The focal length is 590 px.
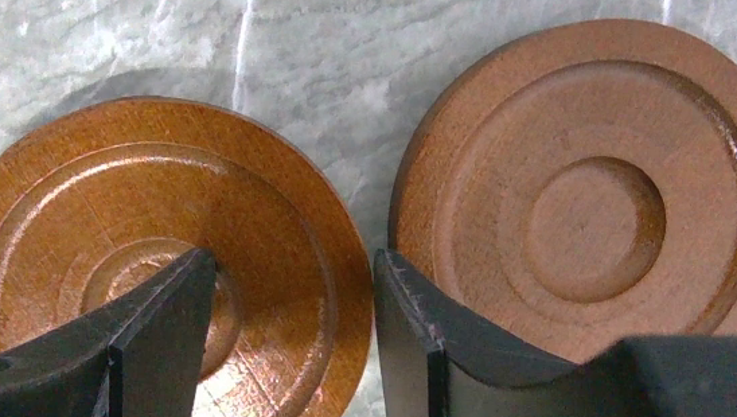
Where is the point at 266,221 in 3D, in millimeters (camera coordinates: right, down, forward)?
(-25, 3, 143)

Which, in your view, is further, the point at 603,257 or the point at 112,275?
the point at 603,257

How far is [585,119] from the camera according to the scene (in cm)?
15.3

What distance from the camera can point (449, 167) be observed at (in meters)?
0.150

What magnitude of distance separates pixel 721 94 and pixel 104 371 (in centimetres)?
15.6

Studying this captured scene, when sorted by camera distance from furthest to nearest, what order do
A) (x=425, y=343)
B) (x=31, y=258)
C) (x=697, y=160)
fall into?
(x=697, y=160)
(x=31, y=258)
(x=425, y=343)

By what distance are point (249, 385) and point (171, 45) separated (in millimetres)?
90

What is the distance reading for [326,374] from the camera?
154mm

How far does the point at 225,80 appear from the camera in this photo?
146 mm

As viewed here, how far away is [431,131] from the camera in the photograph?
0.148 m

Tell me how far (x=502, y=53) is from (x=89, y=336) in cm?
11.4

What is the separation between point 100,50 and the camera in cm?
14.0

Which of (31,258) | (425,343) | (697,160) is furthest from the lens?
(697,160)

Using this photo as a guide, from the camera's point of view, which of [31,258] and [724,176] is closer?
[31,258]

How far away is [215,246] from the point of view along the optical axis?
0.472ft

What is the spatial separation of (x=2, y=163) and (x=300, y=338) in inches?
3.34

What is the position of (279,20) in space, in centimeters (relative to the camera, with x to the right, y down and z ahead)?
(-2.3, -4.8, 14.6)

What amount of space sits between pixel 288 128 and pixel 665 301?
114 millimetres

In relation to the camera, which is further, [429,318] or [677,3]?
[677,3]

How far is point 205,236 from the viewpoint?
14.3 cm

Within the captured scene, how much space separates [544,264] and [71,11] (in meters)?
0.139

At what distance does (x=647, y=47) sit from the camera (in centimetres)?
14.9

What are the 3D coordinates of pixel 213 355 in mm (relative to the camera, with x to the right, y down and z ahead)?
(-41, 38, 151)
